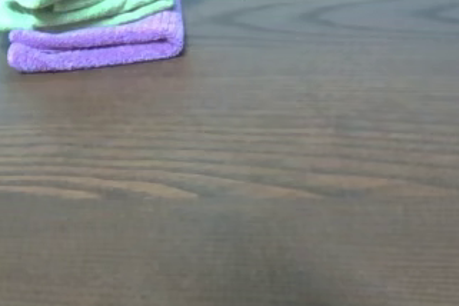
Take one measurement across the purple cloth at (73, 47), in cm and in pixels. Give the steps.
Actual span ≈ 15.5 cm
Edge pixels: (8, 63), (182, 22)
Span in pixels = √((182 - 8)² + (63 - 22)²) = 179 px
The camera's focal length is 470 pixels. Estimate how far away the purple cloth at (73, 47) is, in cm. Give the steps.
Depth = focal length · actual span / span in pixels = 470 · 15.5 / 179 = 40.7 cm
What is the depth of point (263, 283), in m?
0.239
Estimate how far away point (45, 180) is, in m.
0.308
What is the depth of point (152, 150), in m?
0.322
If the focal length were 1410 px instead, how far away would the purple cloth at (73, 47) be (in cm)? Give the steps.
Depth = focal length · actual span / span in pixels = 1410 · 15.5 / 179 = 122.1 cm
